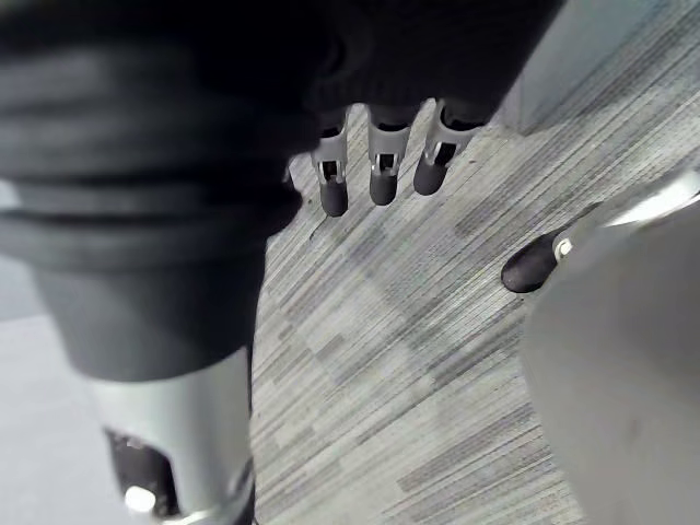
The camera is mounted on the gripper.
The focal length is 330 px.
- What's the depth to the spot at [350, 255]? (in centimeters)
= 73.6
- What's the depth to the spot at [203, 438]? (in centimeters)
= 7.2
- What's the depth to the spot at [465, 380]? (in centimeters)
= 64.4
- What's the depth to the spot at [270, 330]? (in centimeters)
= 86.2
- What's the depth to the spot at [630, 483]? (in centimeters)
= 12.9
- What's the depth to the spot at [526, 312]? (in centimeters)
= 58.5
